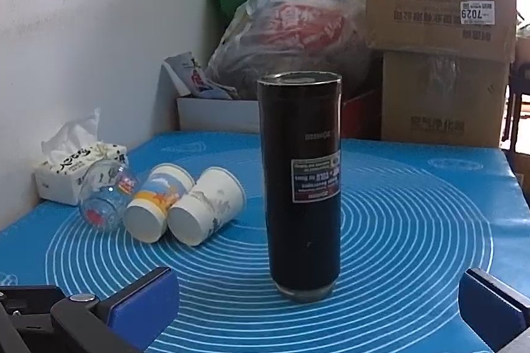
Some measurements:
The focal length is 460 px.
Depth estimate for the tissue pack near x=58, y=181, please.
0.574 metres.
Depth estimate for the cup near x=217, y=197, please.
0.503 metres.
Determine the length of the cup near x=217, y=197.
0.099 metres.
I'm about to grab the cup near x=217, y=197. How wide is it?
0.054 metres.
